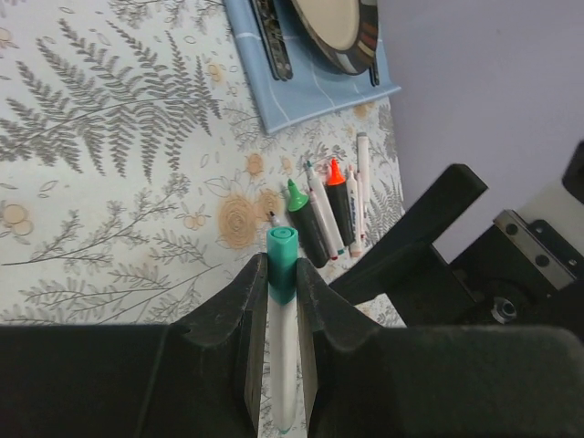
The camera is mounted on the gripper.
Prompt: Need depth of the surface at <443, 306> from the camera. (in centimeters)
Response: The depth is 20.7 cm.

Prompt: Which is the far one, the surface at <113, 31> or the surface at <535, 242>?
Response: The surface at <113, 31>.

Prompt: I need to know: is the surface at <113, 243> over 10 cm from the camera? (yes/no)
Response: Yes

Prompt: How far is the surface at <443, 306> away from the surface at <113, 31> (centimeters)?
Response: roughly 26.2 cm

Prompt: What is the depth value of the surface at <451, 152> (centimeters)?
Response: Around 56.7 cm.

Prompt: Can you tell if the surface at <224, 206> is closer to the camera than the surface at <385, 79>? (yes/no)
Response: Yes

